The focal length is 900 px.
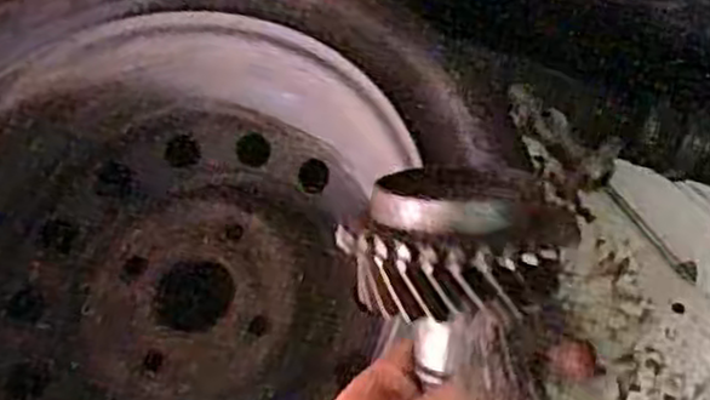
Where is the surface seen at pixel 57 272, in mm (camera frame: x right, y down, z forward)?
(-223, 53, 740)

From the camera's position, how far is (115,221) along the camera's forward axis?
0.763 meters

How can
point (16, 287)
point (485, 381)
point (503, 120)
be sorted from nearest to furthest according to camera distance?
point (485, 381) → point (16, 287) → point (503, 120)

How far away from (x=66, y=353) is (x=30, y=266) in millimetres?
71

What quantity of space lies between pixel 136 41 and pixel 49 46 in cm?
6.5

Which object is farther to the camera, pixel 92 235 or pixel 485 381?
pixel 92 235

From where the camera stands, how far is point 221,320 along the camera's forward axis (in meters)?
0.769

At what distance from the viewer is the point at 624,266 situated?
0.784 meters

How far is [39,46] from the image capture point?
731mm

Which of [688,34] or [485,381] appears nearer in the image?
[485,381]

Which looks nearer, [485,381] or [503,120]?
[485,381]

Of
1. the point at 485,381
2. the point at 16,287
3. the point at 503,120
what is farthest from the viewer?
the point at 503,120

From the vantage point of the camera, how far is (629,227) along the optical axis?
795 mm

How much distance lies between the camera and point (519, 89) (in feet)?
2.610

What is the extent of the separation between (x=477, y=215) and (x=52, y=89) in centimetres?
56.2

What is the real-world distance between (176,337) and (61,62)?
0.234 m

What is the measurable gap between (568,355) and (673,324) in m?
0.539

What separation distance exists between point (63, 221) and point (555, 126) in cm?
41.4

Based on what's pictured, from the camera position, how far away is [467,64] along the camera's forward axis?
2.588 ft

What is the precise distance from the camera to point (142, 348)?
74.9 cm

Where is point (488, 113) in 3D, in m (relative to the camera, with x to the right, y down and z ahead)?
(0.121, -0.078, 0.806)

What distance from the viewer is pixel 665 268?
2.537ft

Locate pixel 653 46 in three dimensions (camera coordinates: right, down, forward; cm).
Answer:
(25.9, -13.2, 75.1)
